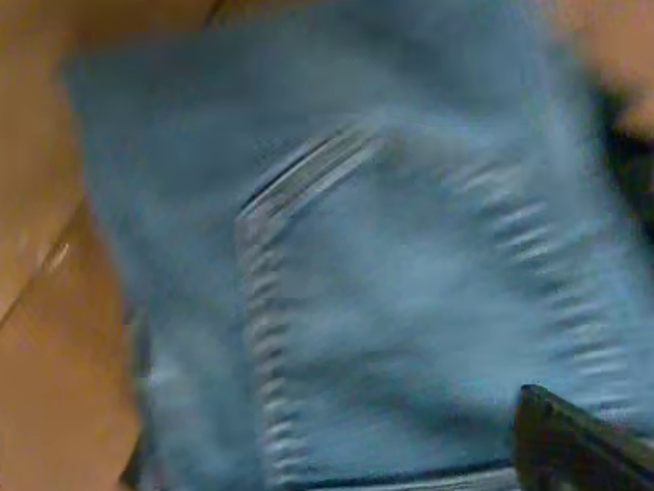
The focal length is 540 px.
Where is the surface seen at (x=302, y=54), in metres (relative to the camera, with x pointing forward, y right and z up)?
(0.237, -0.012, 0.085)

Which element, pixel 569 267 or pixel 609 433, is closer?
pixel 609 433

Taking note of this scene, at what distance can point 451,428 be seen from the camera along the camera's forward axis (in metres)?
0.23

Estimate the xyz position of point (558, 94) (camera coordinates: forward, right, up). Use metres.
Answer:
(0.227, 0.091, 0.061)

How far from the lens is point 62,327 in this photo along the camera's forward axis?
0.35m

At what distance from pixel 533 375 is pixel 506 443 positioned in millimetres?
30

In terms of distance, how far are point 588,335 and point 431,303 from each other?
0.06m

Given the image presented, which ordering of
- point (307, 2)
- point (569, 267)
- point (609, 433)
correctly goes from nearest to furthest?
1. point (609, 433)
2. point (569, 267)
3. point (307, 2)

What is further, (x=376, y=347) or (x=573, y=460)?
(x=376, y=347)

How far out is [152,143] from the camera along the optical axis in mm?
226

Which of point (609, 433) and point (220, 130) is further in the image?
point (220, 130)

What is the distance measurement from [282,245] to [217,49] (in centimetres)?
10.1

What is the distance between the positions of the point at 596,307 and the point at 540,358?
0.095 feet

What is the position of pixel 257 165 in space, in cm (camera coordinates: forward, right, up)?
(22.6, -3.0, 3.4)

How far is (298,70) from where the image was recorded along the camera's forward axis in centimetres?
23.5

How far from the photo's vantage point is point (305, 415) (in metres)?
0.22

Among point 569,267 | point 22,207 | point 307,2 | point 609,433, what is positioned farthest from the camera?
point 22,207

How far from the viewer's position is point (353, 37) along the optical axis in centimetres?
23.9

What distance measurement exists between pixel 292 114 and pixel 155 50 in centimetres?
8.5

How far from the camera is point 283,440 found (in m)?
0.22

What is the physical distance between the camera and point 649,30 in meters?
0.39

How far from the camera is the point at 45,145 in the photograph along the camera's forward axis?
29.5 centimetres
